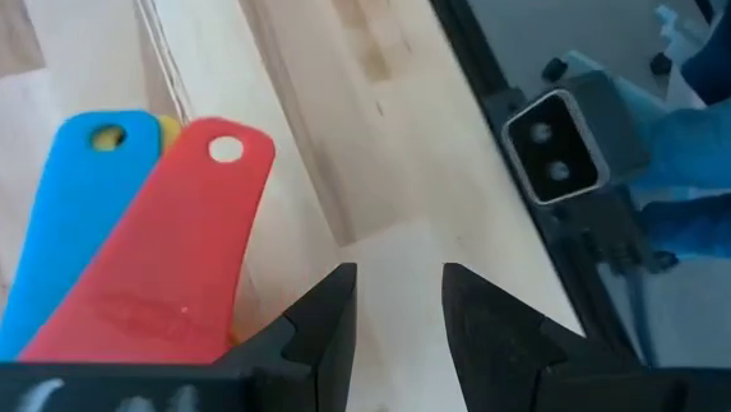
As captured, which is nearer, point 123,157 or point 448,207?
point 123,157

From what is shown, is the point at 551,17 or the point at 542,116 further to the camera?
the point at 551,17

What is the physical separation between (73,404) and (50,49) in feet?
0.670

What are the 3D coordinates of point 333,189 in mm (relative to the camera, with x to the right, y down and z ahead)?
(-15, -8, 192)

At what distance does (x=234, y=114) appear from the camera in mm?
190

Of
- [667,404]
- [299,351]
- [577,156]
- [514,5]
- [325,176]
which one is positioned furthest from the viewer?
[514,5]

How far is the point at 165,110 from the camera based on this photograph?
0.607 ft

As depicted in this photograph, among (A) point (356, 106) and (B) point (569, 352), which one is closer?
(B) point (569, 352)

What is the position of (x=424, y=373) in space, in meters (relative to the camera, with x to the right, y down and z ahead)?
(0.026, 0.074, 0.181)

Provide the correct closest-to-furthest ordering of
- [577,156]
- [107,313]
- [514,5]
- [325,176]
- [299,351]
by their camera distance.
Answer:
[299,351] → [107,313] → [577,156] → [325,176] → [514,5]

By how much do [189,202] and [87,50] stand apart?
12.2 cm

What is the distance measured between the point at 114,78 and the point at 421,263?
0.162 meters

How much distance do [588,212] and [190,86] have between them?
0.617 feet

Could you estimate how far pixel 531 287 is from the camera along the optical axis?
7.82 inches

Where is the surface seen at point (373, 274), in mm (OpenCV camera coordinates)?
(3, 31, 186)

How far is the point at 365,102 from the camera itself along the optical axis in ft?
0.668

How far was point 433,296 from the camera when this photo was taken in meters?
0.189

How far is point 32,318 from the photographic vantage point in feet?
0.323

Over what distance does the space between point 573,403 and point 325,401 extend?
0.035 metres

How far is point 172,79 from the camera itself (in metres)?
0.189

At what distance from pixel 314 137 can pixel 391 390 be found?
11.9 centimetres

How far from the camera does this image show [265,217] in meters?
0.183

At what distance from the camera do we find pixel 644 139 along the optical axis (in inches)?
6.42
